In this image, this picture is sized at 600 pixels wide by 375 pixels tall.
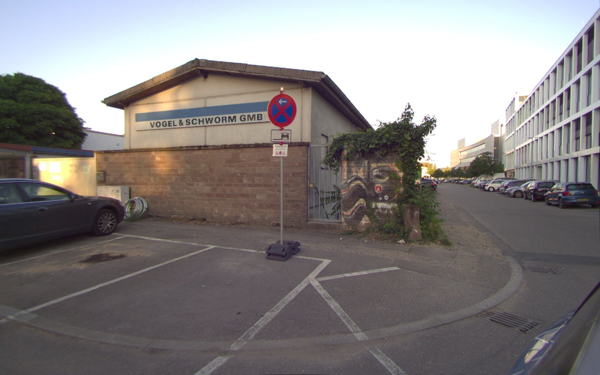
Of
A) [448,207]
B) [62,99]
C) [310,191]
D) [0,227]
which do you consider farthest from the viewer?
[62,99]

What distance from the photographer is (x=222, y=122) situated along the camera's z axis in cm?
955

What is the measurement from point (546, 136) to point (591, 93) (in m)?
13.9

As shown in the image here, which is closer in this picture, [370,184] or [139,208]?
[370,184]

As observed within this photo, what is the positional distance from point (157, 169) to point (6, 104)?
480 inches

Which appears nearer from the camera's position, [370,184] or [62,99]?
[370,184]

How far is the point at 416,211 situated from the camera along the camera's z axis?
679 centimetres

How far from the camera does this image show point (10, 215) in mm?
5612

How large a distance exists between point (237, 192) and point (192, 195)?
1.63 meters

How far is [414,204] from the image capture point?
6833 mm

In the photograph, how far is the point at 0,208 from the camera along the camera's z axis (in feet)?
17.8

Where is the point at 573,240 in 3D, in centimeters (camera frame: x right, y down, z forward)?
(727, 142, 813)

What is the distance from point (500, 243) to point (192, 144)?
8.84 metres

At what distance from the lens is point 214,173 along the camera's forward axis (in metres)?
9.30

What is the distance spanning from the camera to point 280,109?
5.56 metres

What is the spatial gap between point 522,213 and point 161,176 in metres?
15.0

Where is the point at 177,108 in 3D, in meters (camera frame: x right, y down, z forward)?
(-3.87, -2.38, 10.18)

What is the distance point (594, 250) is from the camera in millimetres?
7046

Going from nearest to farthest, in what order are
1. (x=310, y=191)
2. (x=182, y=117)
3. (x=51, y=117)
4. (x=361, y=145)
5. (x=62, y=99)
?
(x=361, y=145), (x=310, y=191), (x=182, y=117), (x=51, y=117), (x=62, y=99)

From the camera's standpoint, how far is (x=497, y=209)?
1537 centimetres

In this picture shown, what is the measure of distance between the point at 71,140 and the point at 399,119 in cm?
1970

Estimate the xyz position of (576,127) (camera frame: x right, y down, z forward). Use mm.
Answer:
(26237, -5072, 29035)

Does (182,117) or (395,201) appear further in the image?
(182,117)
